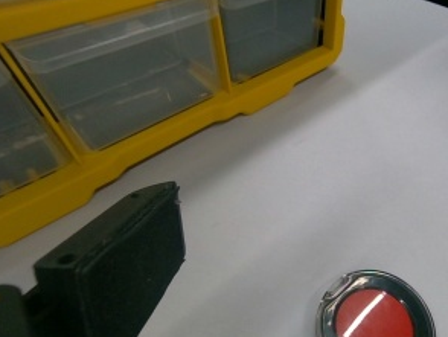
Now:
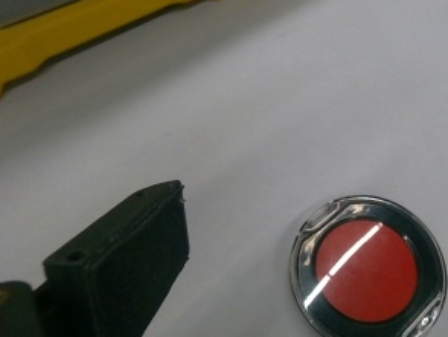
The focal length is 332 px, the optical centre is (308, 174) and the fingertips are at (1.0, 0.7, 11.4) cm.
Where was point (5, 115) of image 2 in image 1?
[91, 210]
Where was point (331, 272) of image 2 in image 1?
[348, 330]
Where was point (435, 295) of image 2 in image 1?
out of view
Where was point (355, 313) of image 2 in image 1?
out of view
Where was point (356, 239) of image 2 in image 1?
[366, 305]
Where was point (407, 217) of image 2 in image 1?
[403, 286]
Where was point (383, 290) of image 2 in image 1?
out of view
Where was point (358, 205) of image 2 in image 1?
[365, 277]
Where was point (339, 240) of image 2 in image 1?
[352, 305]
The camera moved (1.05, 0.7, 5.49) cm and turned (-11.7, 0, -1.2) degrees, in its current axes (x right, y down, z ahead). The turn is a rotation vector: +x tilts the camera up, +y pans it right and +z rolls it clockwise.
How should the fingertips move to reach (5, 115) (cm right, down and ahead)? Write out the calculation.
Same point in image 1: (91, 210)
Lens distortion: small
With the camera's turn undone = (91, 210) rotated by (11.7, 0, 1.2) degrees = (91, 137)
Disparity in x = 91 - 5 = 86 px
Pixels from centre = 91 - 308 = -217 px
Depth = (focal length * move right - pixels from centre * move ahead) / disparity = (332 * 1.05 - (-217) * 5.49) / 86 = (348.6 - (-1191.33)) / 86 = 1539.93 / 86 = 17.9 cm
Right of the camera ≈ -16.5 cm
Down from the camera ≈ -3.2 cm
Offset = (right, down, depth) - fingertips = (-16.5, -3.2, 17.9) - (1.0, 0.7, 11.4) = (-17.5, -3.9, 6.5) cm
Is that point where the fingertips would close? no
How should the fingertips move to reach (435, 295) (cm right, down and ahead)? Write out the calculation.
Same point in image 1: out of view, so can't triangulate
Depth ≈ 12.8 cm
Right of the camera = (x - centre x) * depth / focal length = (435 - 308) * 12.8 / 332 = 4.9 cm
Down from the camera = (y - centre y) * depth / focal length = (295 - 174) * 12.8 / 332 = 4.7 cm
Offset = (right, down, depth) - fingertips = (4.9, 4.7, 12.8) - (1.0, 0.7, 11.4) = (3.9, 4.0, 1.4) cm
Is that point where the fingertips would close? no
